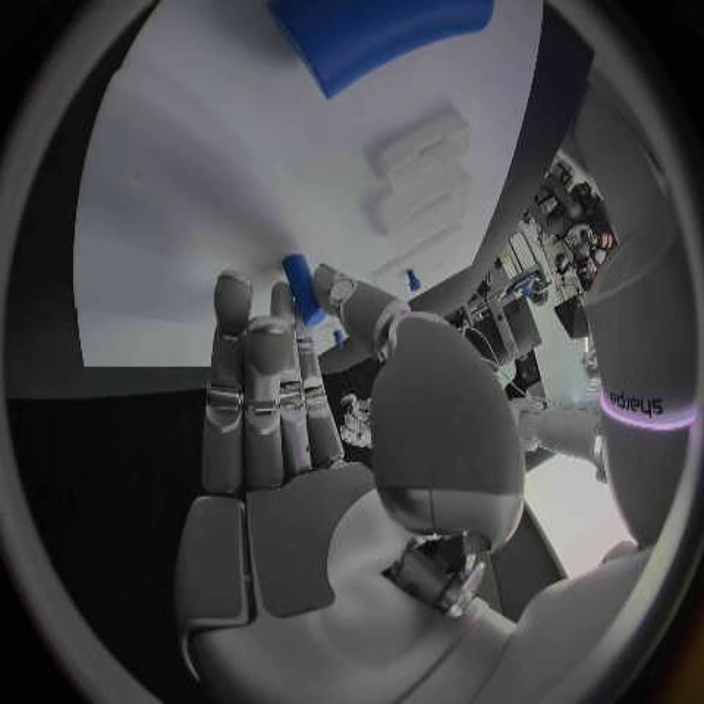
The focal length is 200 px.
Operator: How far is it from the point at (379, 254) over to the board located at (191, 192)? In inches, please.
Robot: 6.2 in
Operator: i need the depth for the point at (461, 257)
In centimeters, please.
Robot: 25.5 cm
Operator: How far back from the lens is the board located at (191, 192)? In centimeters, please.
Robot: 6.2 cm
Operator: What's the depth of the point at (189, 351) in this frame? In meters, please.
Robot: 0.175 m
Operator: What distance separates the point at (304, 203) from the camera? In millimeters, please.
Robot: 100 mm
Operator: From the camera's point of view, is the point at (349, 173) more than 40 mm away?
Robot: yes
